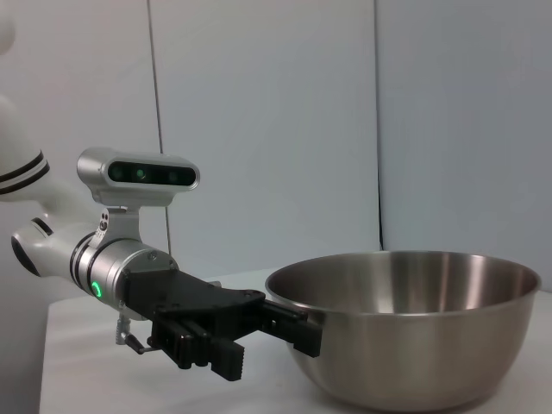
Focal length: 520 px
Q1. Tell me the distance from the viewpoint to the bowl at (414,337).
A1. 36.4 cm

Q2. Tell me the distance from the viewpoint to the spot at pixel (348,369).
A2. 38.5 cm

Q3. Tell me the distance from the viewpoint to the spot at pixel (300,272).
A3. 52.0 cm

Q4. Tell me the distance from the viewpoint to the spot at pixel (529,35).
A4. 65.4 cm

